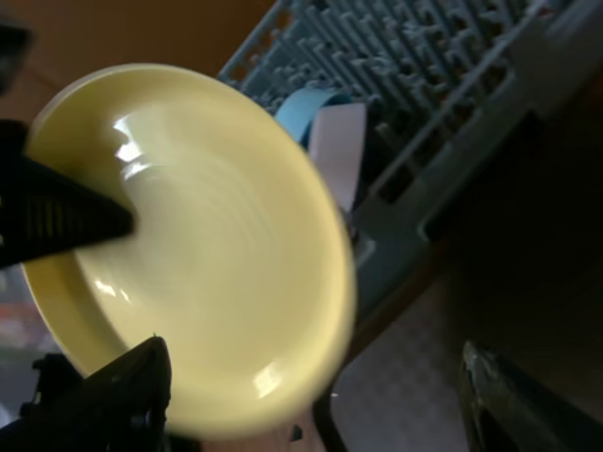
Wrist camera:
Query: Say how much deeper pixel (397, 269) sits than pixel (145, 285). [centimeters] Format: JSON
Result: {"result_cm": 15.1}
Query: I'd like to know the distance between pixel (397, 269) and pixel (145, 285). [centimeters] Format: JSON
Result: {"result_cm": 23.5}
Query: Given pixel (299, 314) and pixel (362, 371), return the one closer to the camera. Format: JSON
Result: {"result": "pixel (299, 314)"}
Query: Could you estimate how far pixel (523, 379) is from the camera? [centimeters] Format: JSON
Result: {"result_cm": 7.2}
